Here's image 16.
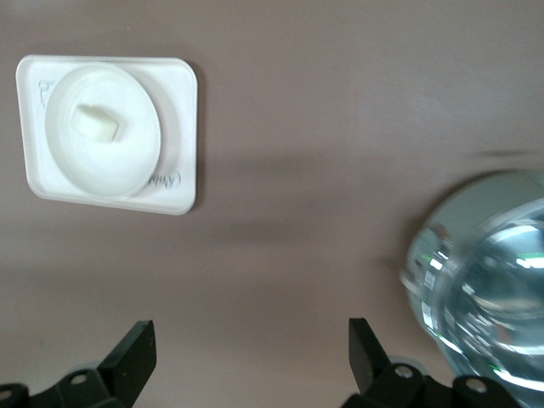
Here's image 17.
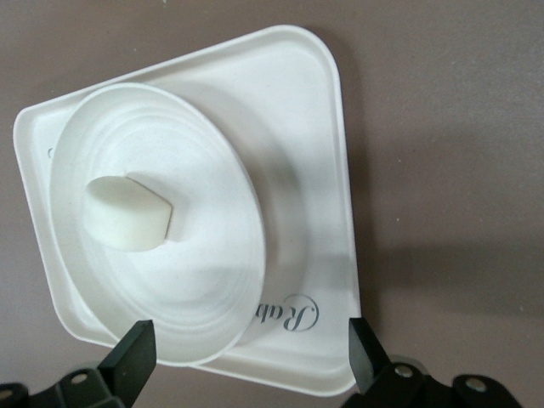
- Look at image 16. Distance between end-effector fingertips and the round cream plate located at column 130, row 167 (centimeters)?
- 41.7 cm.
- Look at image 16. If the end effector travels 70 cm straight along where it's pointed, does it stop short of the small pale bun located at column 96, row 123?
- No.
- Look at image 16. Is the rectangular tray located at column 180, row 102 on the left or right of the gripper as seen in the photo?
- Left.
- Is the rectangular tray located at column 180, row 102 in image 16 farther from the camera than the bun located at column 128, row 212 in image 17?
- Yes.
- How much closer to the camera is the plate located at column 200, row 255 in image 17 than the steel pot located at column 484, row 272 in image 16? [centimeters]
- 13.9 cm.
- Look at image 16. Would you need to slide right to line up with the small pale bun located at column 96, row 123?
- No.
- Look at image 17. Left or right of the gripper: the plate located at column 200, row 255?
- Left.
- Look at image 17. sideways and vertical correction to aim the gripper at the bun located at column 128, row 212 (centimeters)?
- 8.1 cm to the left, 4.9 cm up.
